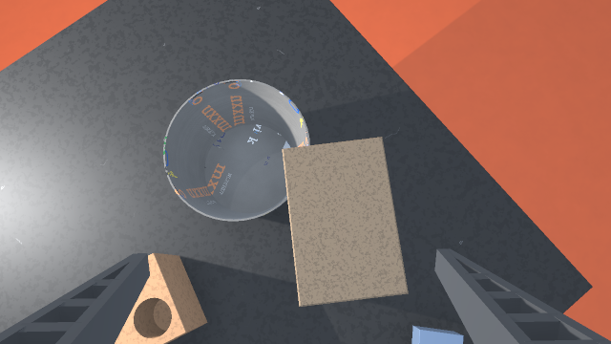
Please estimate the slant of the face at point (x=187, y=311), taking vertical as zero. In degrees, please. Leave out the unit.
0

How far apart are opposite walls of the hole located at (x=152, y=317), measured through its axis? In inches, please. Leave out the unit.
1.4

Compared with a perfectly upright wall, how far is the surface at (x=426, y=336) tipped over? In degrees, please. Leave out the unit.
90

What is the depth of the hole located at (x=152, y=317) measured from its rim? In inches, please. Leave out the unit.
1.9

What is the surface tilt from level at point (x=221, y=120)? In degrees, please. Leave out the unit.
78

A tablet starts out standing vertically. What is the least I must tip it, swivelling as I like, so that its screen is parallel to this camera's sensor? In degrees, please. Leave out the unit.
77

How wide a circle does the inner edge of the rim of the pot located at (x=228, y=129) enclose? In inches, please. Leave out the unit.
5.6

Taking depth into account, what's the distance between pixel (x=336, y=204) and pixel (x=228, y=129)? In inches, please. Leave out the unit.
11.8

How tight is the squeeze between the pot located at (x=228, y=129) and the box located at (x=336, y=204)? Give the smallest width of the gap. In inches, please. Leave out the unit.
0.2

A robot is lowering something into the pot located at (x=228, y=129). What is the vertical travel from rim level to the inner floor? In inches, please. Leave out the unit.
3.3

